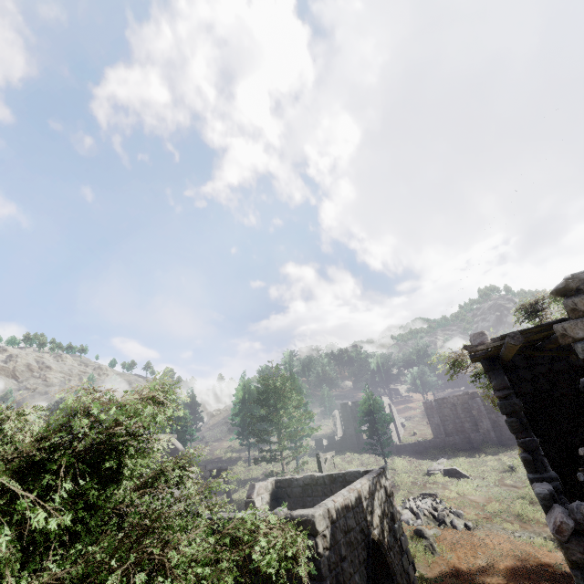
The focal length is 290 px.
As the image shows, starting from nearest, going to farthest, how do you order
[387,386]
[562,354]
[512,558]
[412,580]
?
[562,354], [412,580], [512,558], [387,386]

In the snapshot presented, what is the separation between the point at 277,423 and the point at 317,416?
52.7 metres

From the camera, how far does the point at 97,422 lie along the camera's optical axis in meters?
3.76

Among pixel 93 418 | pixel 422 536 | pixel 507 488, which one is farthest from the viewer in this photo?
pixel 507 488

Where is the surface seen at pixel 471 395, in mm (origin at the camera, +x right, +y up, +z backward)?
(21396, -12359, -34844)

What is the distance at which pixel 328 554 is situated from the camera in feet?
23.4

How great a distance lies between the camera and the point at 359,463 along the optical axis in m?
32.4

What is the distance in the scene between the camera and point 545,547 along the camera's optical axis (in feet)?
45.5

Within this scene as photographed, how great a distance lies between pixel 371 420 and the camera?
1138 inches

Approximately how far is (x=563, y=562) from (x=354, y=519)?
12331 mm

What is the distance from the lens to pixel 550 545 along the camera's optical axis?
46.9 feet

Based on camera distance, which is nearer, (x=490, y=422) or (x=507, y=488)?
(x=507, y=488)

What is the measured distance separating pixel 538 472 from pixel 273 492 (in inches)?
429

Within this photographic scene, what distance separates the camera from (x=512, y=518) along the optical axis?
1758 centimetres

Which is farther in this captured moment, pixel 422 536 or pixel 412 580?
pixel 422 536

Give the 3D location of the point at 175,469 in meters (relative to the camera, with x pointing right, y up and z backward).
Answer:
(-2.47, -3.78, -6.21)

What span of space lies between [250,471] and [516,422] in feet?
119

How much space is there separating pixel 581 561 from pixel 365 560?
5549mm

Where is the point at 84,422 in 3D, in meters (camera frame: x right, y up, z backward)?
(-2.44, -1.53, -3.43)

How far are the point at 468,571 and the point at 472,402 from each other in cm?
2524

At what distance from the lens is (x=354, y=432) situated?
1539 inches

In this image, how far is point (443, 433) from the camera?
3497 cm

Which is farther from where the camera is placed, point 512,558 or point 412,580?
point 512,558
